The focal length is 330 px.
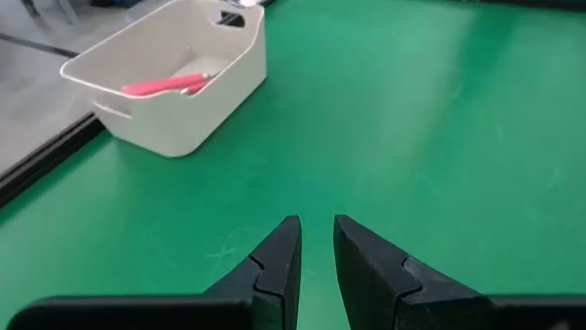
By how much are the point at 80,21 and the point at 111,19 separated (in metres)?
0.304

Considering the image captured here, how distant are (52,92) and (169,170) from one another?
7.561 feet

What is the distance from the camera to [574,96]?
0.352m

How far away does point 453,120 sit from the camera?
1.121 ft

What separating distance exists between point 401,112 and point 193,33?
293mm

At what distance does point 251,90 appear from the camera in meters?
0.396

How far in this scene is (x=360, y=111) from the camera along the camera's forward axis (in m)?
0.364

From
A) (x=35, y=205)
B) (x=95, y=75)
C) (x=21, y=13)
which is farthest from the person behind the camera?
(x=21, y=13)

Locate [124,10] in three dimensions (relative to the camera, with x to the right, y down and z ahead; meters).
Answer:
(-1.502, -1.380, 2.890)

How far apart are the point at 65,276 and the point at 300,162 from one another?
221 mm

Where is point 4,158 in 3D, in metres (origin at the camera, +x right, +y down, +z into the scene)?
(-1.521, -0.032, 1.669)

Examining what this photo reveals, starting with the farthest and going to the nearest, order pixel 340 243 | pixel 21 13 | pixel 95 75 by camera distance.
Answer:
1. pixel 21 13
2. pixel 95 75
3. pixel 340 243

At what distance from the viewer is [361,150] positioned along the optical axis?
0.322 metres

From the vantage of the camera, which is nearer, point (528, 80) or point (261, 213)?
point (261, 213)

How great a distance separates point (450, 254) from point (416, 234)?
2.7 cm

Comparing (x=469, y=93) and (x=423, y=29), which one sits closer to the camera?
(x=469, y=93)

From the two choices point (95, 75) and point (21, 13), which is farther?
point (21, 13)

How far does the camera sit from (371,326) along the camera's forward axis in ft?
0.236

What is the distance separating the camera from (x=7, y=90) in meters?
2.137

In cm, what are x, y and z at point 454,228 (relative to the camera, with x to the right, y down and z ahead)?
(12.7, 5.0, 25.7)

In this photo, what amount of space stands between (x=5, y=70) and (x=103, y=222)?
289.8 centimetres

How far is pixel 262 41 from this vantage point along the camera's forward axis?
1.253ft

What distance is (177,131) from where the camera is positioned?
1.016 feet
